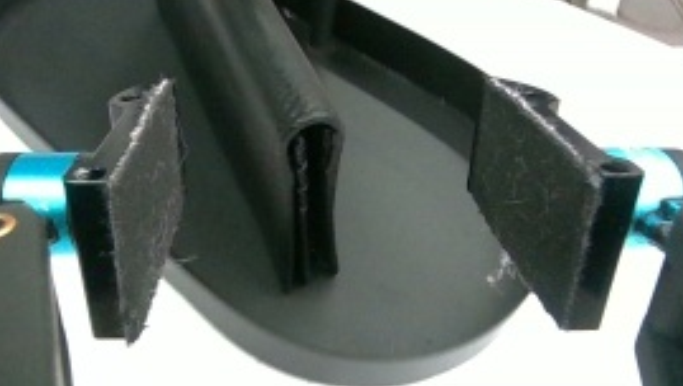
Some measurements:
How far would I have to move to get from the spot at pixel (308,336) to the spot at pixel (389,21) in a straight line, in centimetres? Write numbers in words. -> Fifteen centimetres
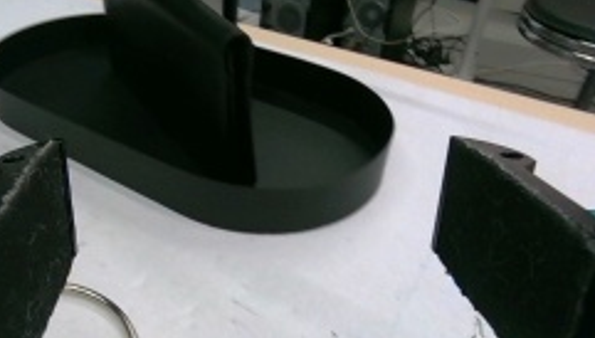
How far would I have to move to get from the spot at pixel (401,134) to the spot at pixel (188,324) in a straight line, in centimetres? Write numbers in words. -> Twenty-one centimetres
